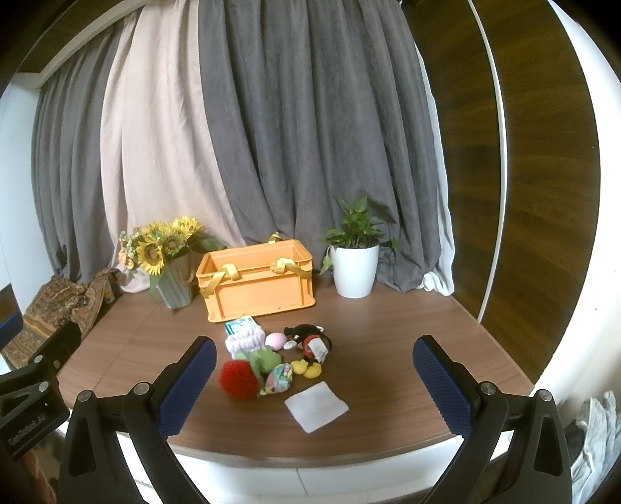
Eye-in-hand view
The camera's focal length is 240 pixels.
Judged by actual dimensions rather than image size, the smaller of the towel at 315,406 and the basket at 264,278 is the towel.
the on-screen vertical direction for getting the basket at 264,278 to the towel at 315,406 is down
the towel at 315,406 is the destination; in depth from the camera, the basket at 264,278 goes closer
